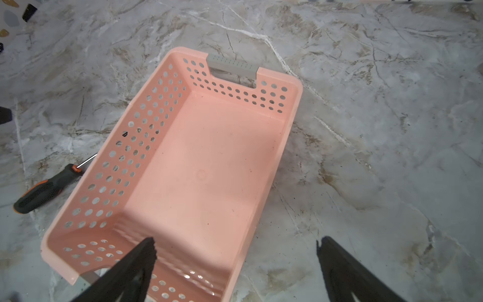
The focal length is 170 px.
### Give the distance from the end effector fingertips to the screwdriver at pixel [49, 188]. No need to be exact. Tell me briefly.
Around 14 inches to the screwdriver at pixel [49, 188].

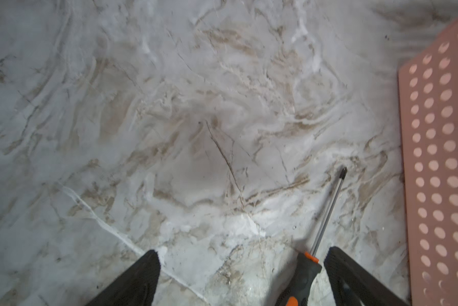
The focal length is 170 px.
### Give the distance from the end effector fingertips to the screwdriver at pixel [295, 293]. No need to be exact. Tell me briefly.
Around 4 inches to the screwdriver at pixel [295, 293].

